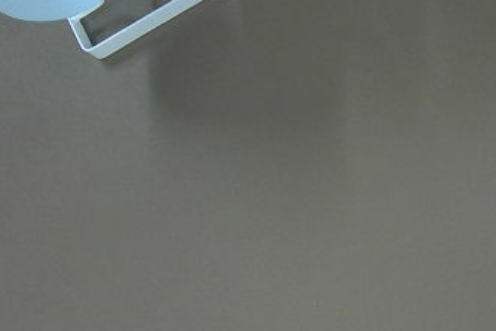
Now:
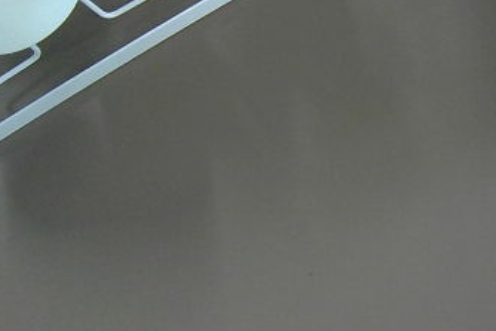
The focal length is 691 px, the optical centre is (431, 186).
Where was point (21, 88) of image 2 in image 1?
out of view
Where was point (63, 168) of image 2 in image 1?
[201, 63]
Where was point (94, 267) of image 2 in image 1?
[226, 159]
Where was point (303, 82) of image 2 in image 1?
out of view
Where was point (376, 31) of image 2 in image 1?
out of view
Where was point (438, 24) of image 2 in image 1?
out of view
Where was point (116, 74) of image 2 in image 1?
out of view
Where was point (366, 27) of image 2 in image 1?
out of view
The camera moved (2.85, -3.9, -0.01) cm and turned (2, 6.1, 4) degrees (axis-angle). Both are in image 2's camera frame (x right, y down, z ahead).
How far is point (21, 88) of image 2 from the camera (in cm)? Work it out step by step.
In image 1: out of view, so can't triangulate
Estimated depth ≈ 42.1 cm
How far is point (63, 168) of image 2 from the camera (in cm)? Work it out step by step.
In image 1: (201, 63)
Lens distortion: small
Without the rotation = (201, 63) rotated by (-2, -6.1, -4) degrees = (110, 103)
Disparity in y = 103 - 168 = -65 px
Pixels from centre = 103 - 186 = -83 px
Depth = (focal length × move down - pixels from centre × move ahead) / disparity = (691 × (-3.9) - (-83) × (-0.01)) / (-65) = (-2694.9 - 0.83) / (-65) = -2695.73 / (-65) = 41.5 cm
